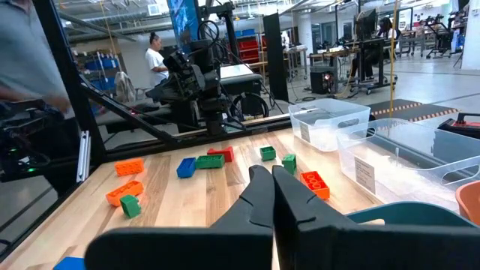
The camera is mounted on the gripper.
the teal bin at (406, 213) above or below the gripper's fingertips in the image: Below.
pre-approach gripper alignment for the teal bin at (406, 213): 15 cm to the right, 10 cm down.
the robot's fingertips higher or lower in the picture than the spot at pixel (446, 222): Higher.
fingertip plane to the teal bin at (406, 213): 11 cm.
